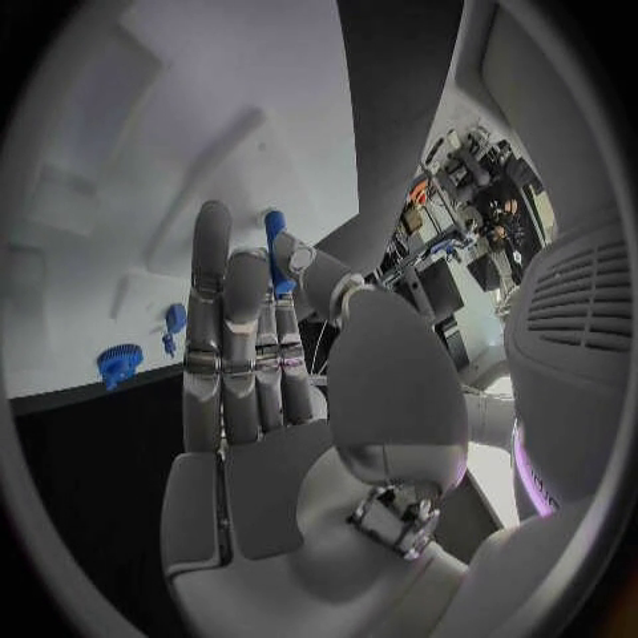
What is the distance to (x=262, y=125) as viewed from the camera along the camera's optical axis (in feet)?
0.232

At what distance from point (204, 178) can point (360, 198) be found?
170mm

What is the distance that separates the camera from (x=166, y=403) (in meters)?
0.566

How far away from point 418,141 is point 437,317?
3.696ft

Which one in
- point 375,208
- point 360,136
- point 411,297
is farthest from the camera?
point 411,297

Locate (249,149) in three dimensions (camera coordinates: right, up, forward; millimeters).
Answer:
(-35, 74, 78)

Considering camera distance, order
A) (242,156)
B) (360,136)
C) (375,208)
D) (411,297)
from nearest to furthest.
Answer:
(242,156) < (360,136) < (375,208) < (411,297)

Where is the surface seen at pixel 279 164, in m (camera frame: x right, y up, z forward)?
(-0.022, 0.079, 0.098)

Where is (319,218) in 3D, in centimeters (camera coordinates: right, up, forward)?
(0.6, 8.4, 17.8)

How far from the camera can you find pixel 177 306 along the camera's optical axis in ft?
0.472

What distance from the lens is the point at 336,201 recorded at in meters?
0.166

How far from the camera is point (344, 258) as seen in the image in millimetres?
343

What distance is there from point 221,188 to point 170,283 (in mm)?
86

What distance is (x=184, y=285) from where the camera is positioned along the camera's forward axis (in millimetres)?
137

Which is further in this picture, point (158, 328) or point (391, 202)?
point (391, 202)

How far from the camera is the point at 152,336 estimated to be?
0.545 feet

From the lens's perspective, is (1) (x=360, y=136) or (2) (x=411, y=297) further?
(2) (x=411, y=297)

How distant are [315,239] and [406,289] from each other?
42.79 inches

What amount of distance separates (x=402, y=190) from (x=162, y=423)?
36.63 inches

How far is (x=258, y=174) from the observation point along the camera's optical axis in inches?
3.76

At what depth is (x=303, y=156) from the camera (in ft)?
0.333

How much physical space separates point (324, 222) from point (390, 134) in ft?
0.330

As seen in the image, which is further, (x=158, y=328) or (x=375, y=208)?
(x=375, y=208)
